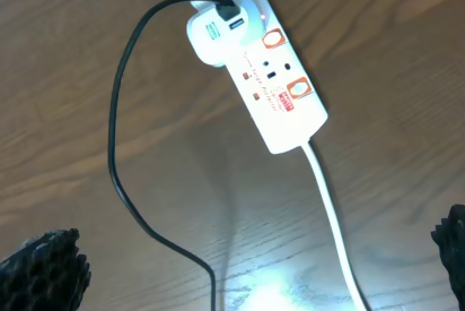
| end effector lateral offset to the white adapter near (212,35) | Left by 3.0 centimetres |
| forward distance from fingertips along the tool axis to the strip near (260,66) | 26.6 centimetres |
| the strip near (260,66) sideways distance from gripper | Right by 1.3 centimetres |
